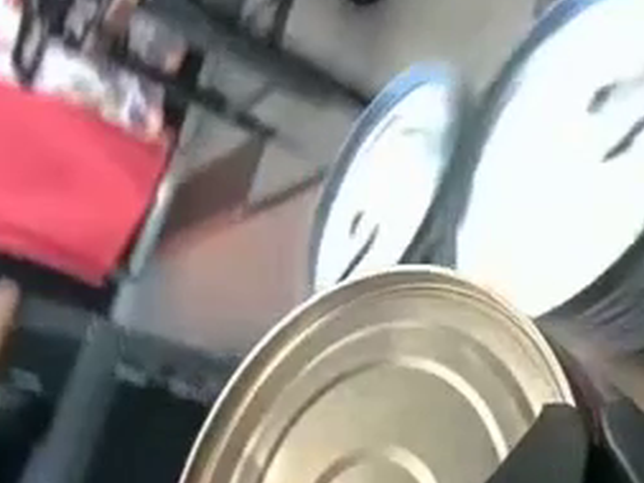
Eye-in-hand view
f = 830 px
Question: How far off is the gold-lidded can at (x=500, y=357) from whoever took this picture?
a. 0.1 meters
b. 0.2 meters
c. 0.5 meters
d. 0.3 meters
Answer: a

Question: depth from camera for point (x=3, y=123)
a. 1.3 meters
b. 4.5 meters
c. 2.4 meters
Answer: b

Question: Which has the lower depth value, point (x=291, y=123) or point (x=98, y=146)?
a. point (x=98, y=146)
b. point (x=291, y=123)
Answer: b

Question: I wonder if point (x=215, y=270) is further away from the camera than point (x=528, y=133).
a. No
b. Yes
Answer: b

